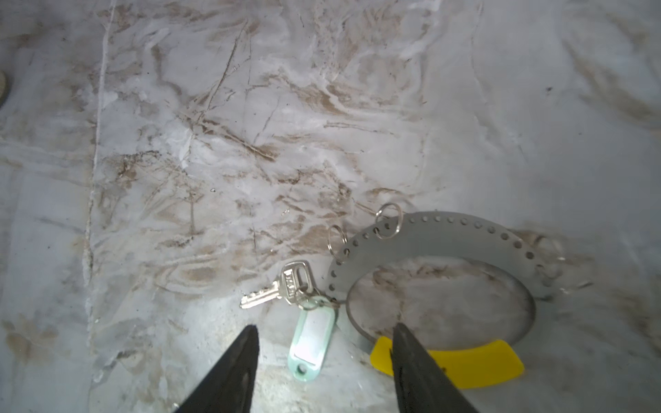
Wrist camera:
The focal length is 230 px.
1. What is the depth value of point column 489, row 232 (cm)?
14.8 centimetres
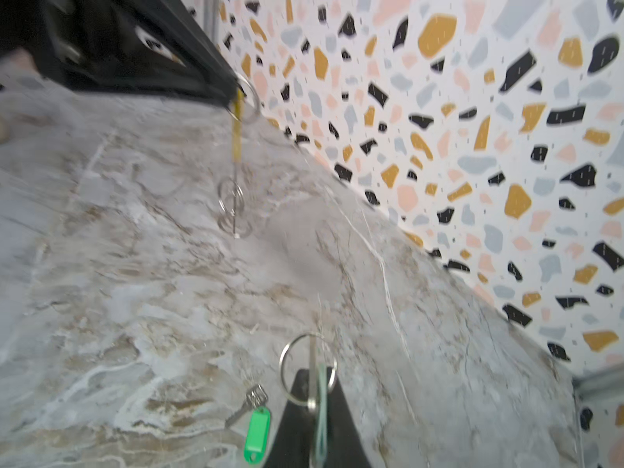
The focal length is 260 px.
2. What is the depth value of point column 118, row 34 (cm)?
12.5 centimetres
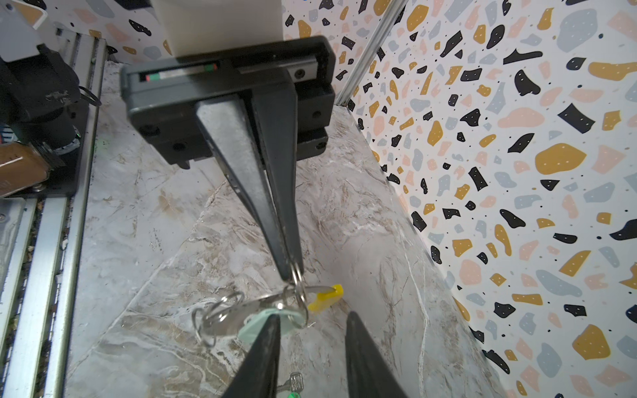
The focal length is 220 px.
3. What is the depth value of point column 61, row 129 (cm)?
33.7 centimetres
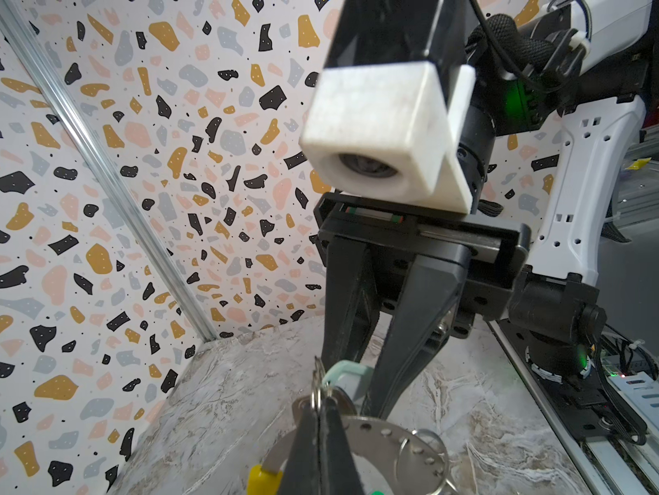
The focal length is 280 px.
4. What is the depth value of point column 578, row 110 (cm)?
34.8 centimetres
